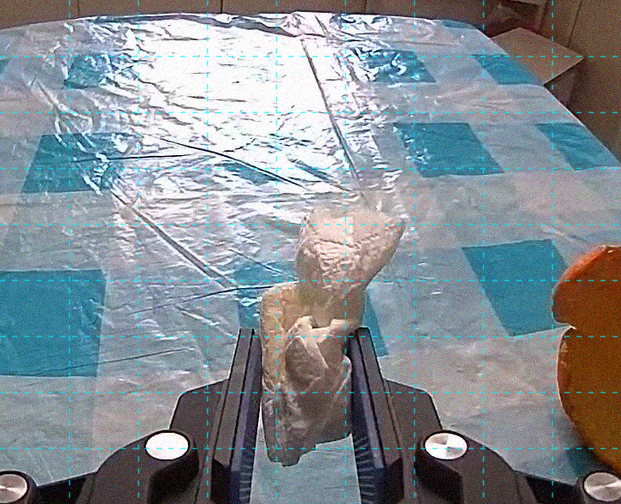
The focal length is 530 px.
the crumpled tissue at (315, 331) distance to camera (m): 0.12
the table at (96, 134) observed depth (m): 0.28
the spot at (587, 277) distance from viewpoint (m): 0.17
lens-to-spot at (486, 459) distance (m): 0.08
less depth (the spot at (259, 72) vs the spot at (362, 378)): spot at (362, 378)
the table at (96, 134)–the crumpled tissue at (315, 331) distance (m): 0.23
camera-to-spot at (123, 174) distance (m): 0.26
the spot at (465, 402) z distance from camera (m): 0.18
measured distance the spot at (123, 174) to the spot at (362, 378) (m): 0.20
